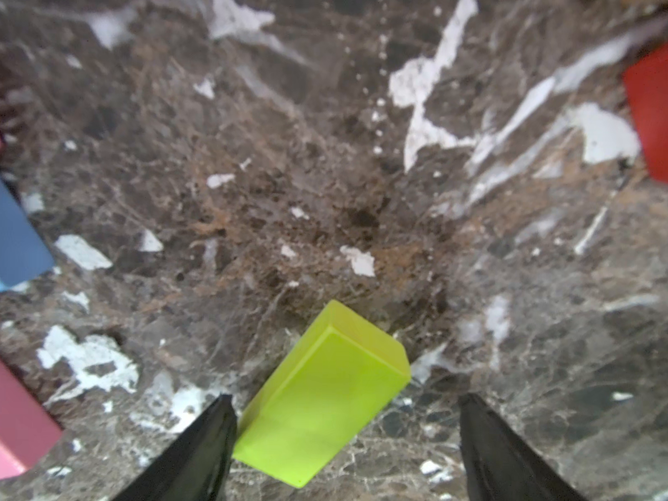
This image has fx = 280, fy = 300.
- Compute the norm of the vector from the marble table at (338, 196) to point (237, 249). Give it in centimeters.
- ~3cm
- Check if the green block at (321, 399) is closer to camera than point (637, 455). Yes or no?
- Yes
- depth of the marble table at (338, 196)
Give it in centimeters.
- About 8cm from the camera.
